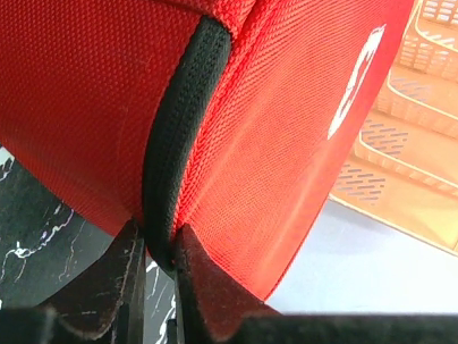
**Question:** depth of the black strip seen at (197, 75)
(in centimetres)
**Answer:** Roughly 10.1 cm from the viewpoint.

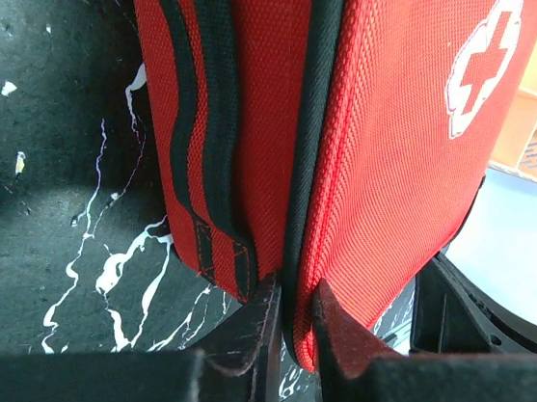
**Question:** depth of the black strip seen at (326, 13)
(in centimetres)
**Answer:** Roughly 8.4 cm from the viewpoint.

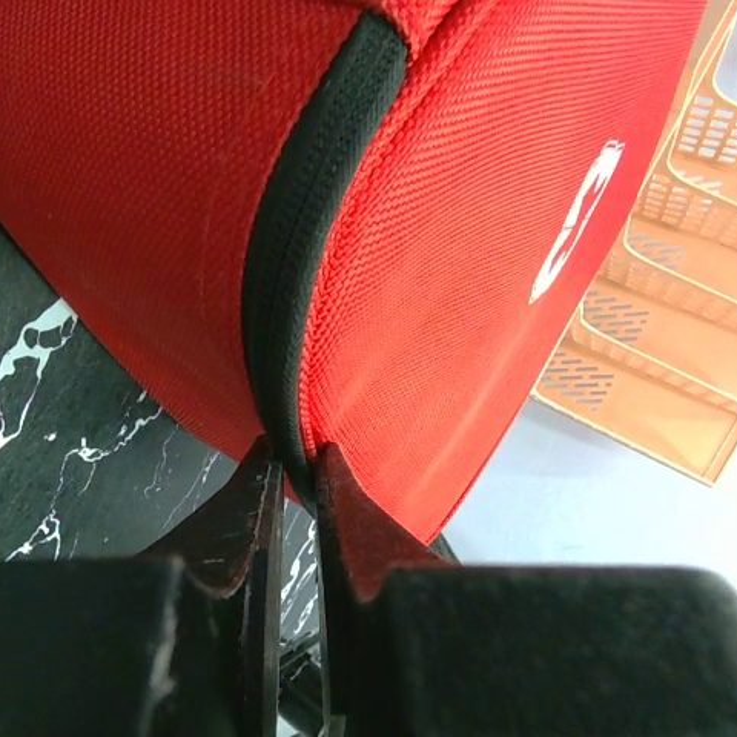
**Question:** depth of the black strip seen at (340, 122)
(in centimetres)
**Answer:** Roughly 7.9 cm from the viewpoint.

